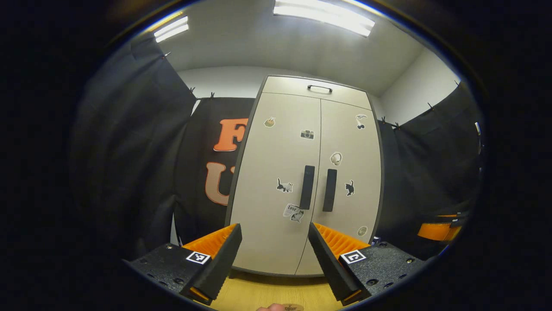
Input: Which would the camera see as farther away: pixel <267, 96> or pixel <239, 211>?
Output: pixel <267, 96>
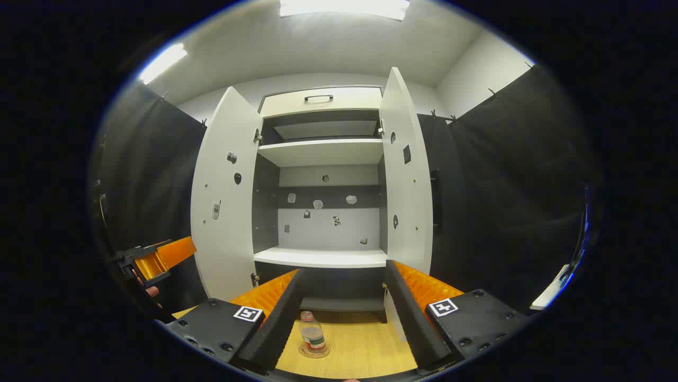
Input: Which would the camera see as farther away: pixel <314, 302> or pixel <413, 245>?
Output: pixel <314, 302>
